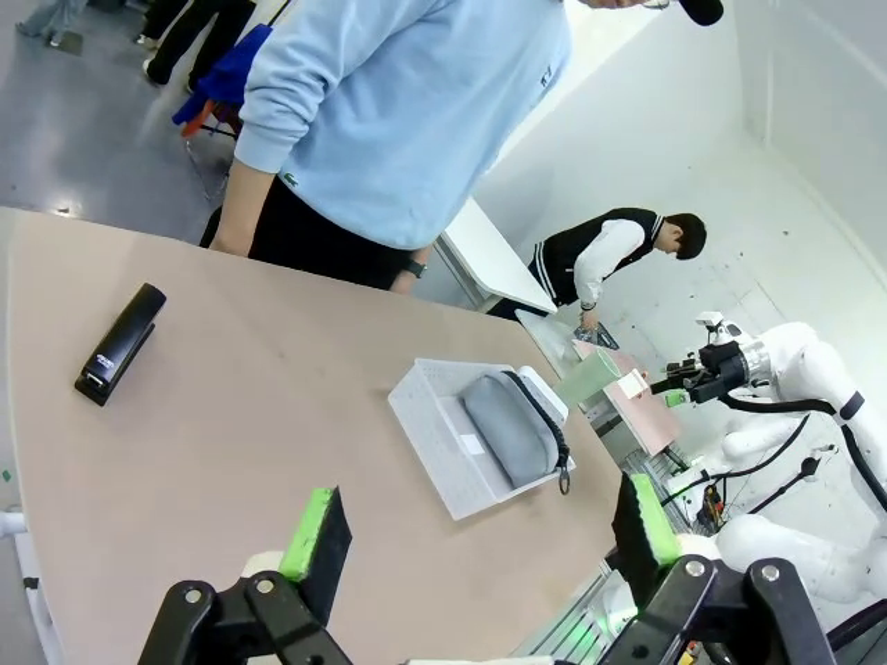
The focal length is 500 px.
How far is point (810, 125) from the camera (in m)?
2.18
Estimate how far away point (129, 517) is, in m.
0.32
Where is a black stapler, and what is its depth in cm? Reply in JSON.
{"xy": [121, 342], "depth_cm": 36.2}
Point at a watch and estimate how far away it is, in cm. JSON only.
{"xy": [413, 266], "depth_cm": 96.2}
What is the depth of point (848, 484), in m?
2.36
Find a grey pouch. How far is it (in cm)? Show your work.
Position in the image: (519, 430)
Edges: (484, 375), (547, 474)
Apparent size = sqrt((547 - 484)^2 + (474 - 375)^2) = 117 px
Real size: about 18.7 cm
Depth = focal length * real size / apparent size = 500 * 18.7 / 117 = 79.9 cm
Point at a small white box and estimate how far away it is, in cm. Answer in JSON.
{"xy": [466, 474], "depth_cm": 59.2}
